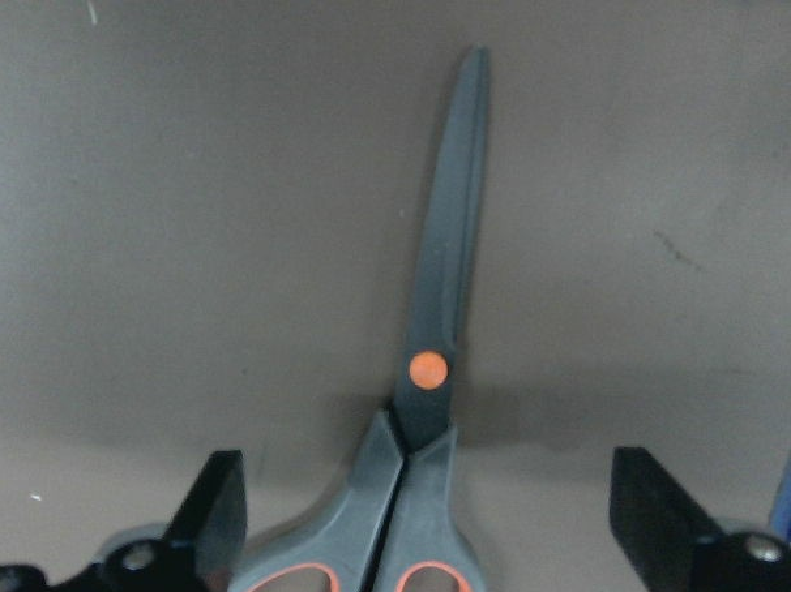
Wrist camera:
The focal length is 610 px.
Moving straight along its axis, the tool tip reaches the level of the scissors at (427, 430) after 0.006 meters.
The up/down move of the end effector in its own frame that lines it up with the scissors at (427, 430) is 0.005 meters up.
